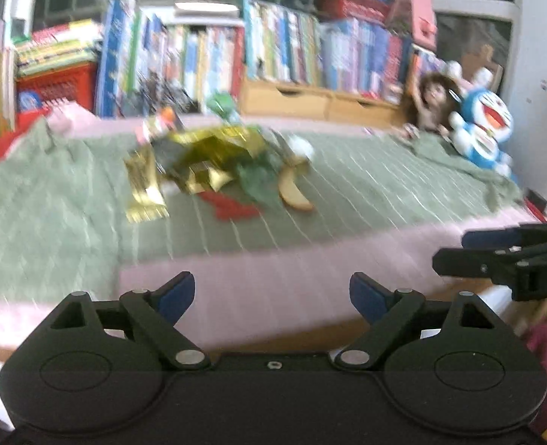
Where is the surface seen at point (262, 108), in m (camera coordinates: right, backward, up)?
(-0.028, -0.672, 0.288)

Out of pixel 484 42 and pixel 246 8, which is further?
pixel 484 42

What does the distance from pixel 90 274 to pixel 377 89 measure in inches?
34.55

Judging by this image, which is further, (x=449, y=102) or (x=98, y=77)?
(x=449, y=102)

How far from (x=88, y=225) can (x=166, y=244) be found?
8.1 centimetres

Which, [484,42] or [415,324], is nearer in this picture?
[415,324]

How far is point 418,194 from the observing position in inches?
14.92

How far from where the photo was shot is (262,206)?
0.965ft

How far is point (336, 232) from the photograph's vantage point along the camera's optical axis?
27.7 cm

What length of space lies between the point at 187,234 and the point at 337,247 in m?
0.137

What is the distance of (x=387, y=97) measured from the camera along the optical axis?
754 millimetres

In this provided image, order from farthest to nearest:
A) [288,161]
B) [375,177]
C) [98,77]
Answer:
[98,77] → [375,177] → [288,161]

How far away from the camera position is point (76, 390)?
41mm

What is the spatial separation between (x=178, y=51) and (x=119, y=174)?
42.8 cm

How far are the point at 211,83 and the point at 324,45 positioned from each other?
0.336m

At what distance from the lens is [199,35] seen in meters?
0.559

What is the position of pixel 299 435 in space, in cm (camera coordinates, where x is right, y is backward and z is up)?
(0.5, -3.9, -3.8)

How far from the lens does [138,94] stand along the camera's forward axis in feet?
1.841

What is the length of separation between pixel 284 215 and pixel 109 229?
6.78 inches

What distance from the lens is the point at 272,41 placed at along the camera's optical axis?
2.093 feet

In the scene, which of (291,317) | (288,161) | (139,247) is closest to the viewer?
(291,317)

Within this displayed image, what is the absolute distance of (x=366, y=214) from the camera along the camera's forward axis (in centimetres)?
31.4

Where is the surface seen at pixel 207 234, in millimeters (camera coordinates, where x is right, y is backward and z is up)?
(-58, -245, -11)
